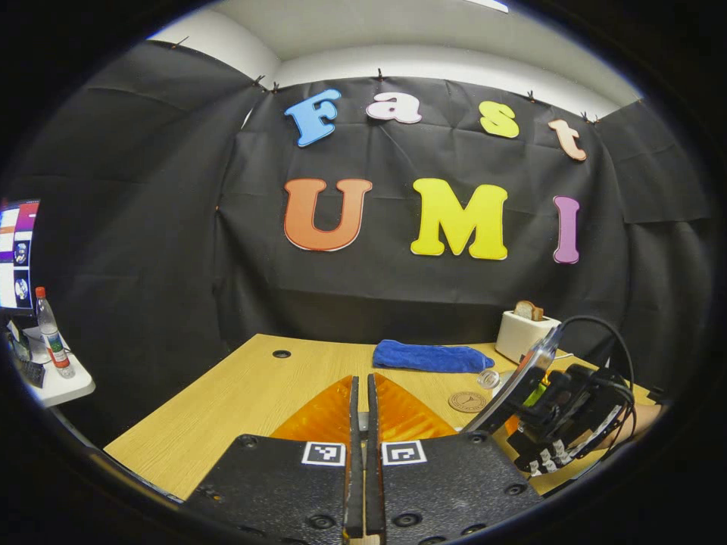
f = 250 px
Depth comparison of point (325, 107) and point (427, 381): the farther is point (325, 107).
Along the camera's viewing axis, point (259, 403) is 14.1 inches out.
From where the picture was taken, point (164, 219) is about 21.6 inches away.
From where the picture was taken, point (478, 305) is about 27.6 inches away.
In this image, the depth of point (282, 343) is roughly 27.0 inches.
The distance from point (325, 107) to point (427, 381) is 46.2 inches.
